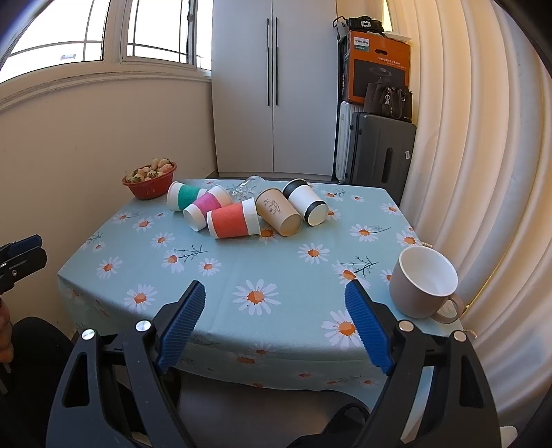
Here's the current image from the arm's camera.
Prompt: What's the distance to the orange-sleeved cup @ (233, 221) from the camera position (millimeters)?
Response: Estimated at 366 mm.

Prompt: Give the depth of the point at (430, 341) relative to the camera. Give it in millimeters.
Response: Approximately 62 mm.

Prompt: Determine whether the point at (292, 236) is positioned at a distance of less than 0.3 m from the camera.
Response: No.

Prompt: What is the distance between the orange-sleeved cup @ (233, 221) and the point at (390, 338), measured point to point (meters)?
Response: ~0.327 m

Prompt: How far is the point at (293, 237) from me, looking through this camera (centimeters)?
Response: Its depth is about 40.4 cm.

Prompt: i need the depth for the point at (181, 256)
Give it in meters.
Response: 0.357 m.

